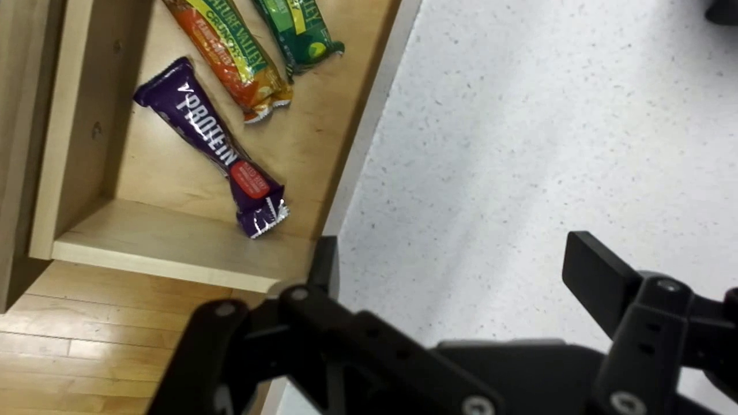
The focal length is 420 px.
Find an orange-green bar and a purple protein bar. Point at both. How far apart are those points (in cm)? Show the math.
Orange-green bar: at (230, 58), depth ≈ 31.2 cm
Purple protein bar: at (202, 124), depth ≈ 32.1 cm
Difference across the image ≈ 5.3 cm
Depth difference = 32.1 − 31.2 = 0.9 cm
Total distance = √(difference across the image² + depth difference²) = √(5.3² + 0.9²) = 5.4 cm
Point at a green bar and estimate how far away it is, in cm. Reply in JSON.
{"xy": [300, 34], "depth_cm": 31.7}
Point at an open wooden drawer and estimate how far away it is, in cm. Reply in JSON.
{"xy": [155, 253], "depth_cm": 28.9}
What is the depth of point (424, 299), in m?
0.272
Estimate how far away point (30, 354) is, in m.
1.088
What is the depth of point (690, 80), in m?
0.268
